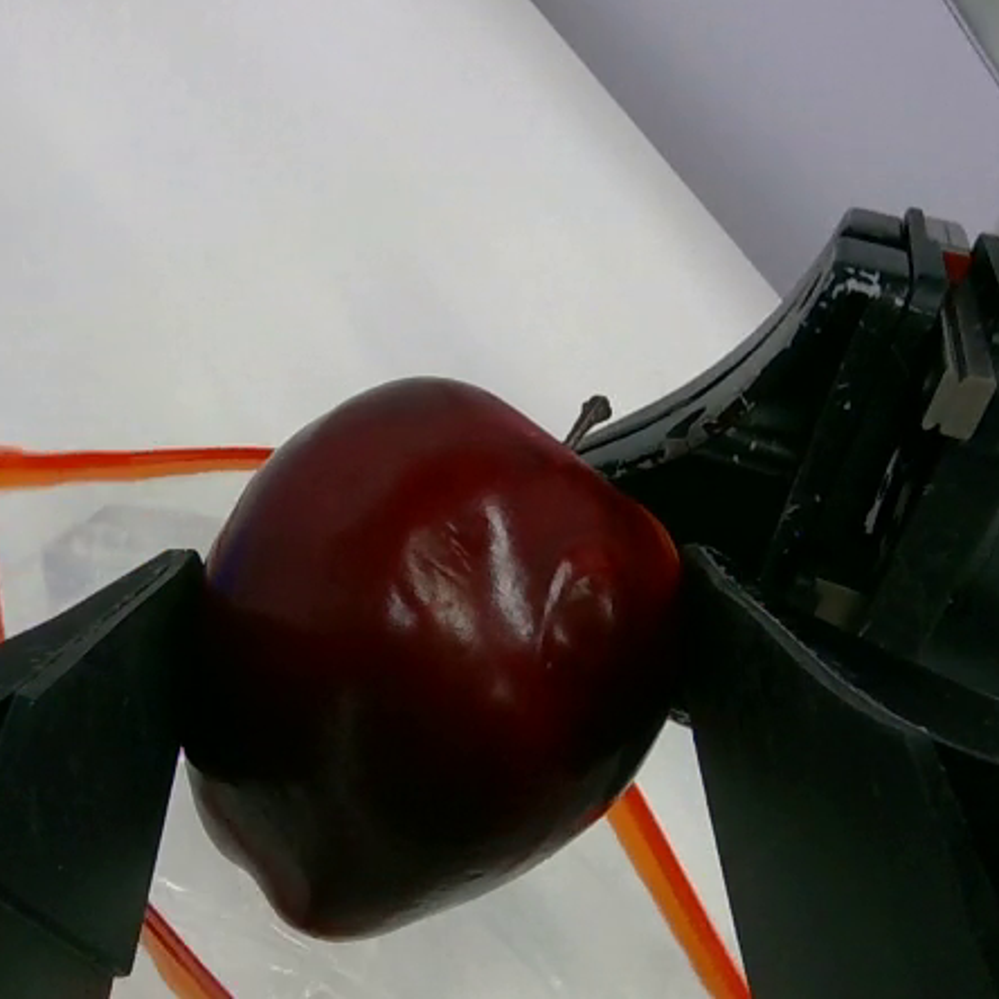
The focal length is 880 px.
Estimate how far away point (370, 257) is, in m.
0.519
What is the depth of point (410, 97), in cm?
59.9
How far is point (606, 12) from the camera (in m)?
0.688
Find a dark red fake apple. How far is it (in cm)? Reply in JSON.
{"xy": [419, 615], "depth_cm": 10.6}
